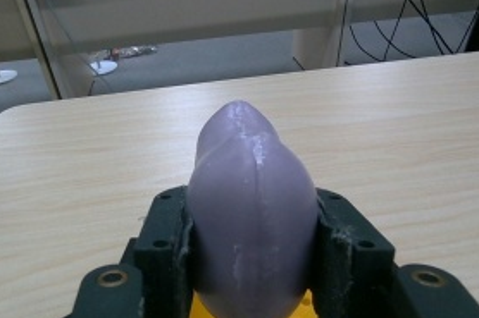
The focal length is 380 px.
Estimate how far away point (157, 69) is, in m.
2.550
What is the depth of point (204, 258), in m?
0.087
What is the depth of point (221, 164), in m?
0.085
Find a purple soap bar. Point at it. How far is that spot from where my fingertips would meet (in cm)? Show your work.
Where the fingertips would meet: pixel (249, 215), depth: about 11.4 cm
Purple soap bar: pixel (250, 191), depth: about 7.9 cm
Ahead = object depth - fingertip depth = 7.9 - 11.4 = -3.5 cm
Right of the fingertips: about -0.3 cm
Down from the fingertips: about -0.7 cm
Distance = sqrt(ahead^2 + right^2 + down^2) = sqrt((-3.5)^2 + (-0.3)^2 + (-0.7)^2) = 3.6 cm
